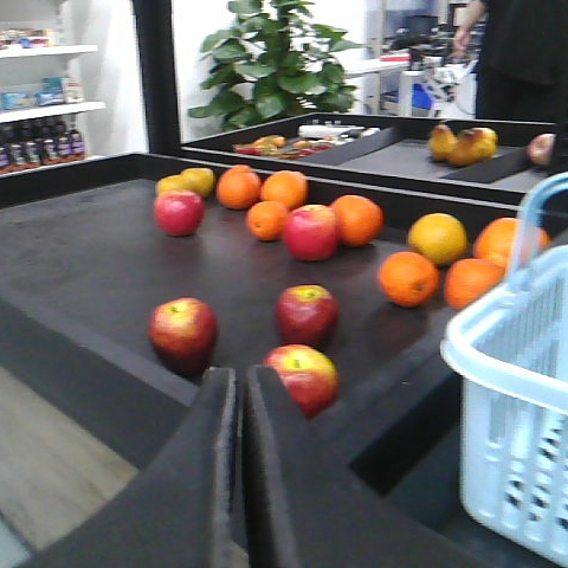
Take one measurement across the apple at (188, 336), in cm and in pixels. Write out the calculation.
Actual size ≈ 7.5 cm
Edges: (148, 336), (217, 336)
Apparent size = 217 − 148 = 69 px
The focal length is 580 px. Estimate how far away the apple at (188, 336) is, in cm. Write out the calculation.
Distance from the camera = focal length × actual size / apparent size = 580 × 7.5 / 69 = 63.0 cm
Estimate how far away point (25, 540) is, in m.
1.151
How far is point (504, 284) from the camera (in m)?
0.475
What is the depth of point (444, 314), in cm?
76.8
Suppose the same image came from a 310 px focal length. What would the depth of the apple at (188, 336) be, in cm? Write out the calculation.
Distance from the camera = focal length × actual size / apparent size = 310 × 7.5 / 69 = 33.7 cm
